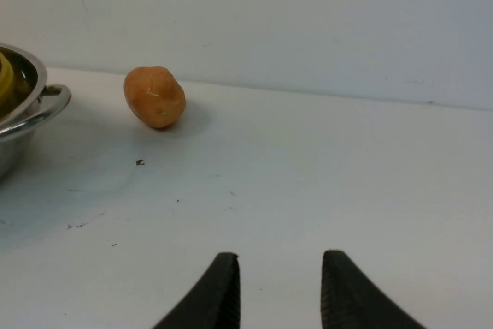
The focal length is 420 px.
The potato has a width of 0.06m.
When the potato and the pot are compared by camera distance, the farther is the potato.
